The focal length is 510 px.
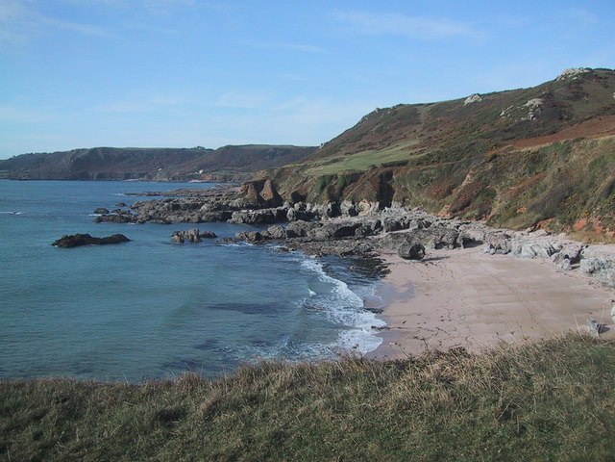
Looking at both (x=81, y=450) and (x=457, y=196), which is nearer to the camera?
(x=81, y=450)

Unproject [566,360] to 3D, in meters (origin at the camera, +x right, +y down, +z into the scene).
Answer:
(5.69, 2.84, 11.14)

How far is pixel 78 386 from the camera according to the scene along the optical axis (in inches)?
431

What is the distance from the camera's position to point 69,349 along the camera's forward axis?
1848 cm

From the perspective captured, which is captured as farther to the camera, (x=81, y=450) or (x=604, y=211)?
(x=604, y=211)

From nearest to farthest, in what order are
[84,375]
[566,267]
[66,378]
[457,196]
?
[66,378] < [84,375] < [566,267] < [457,196]

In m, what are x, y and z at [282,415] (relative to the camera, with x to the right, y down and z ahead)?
(-0.48, 3.45, 9.51)

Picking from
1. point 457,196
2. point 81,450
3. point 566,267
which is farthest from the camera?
point 457,196

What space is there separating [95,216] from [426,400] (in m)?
69.2

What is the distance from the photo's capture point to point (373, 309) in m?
24.0

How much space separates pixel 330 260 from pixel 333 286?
8.53 meters

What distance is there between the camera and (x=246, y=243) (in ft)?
153

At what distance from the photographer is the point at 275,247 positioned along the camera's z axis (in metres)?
43.8

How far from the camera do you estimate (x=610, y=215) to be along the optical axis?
2939 cm

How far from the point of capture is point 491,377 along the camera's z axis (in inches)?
406

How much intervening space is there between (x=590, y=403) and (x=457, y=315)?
12454 millimetres

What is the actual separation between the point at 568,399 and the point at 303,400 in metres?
4.95

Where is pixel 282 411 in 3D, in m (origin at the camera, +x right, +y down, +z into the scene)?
(-0.48, 3.42, 9.64)

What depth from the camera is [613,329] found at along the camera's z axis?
16156mm

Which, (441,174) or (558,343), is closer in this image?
(558,343)

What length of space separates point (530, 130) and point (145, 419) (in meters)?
66.7

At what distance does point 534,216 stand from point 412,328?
20053 mm

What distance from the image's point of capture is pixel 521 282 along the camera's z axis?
25.1 meters
